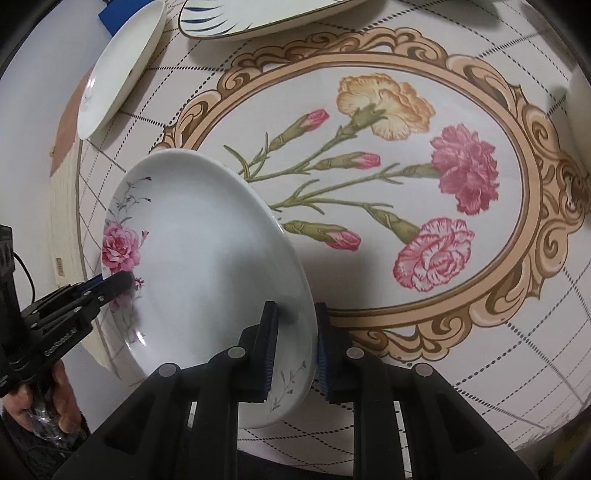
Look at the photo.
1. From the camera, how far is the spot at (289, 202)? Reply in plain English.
The spot at (289, 202) sits 11.9 centimeters from the camera.
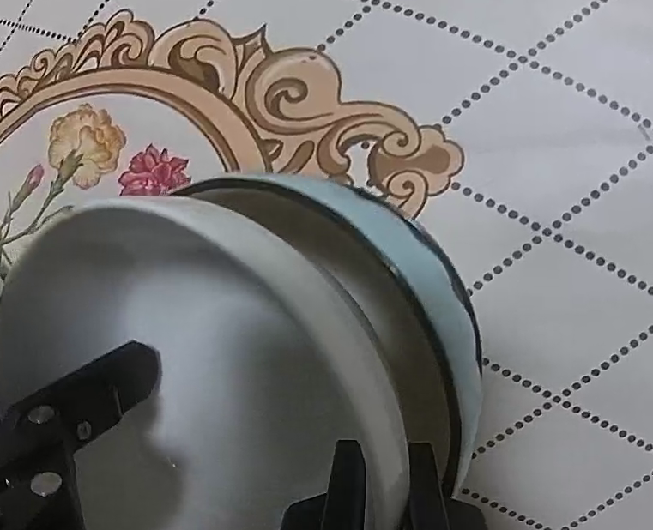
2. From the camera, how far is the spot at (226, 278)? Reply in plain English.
The spot at (226, 278) sits 14.0 centimeters from the camera.
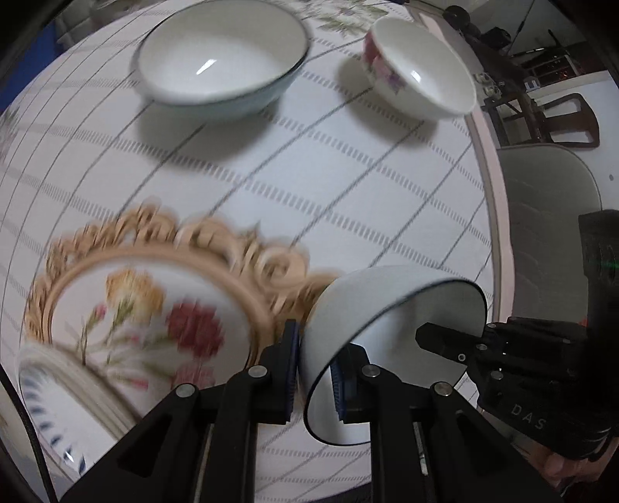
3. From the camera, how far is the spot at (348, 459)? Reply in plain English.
The spot at (348, 459) sits 20.3 centimeters from the camera.
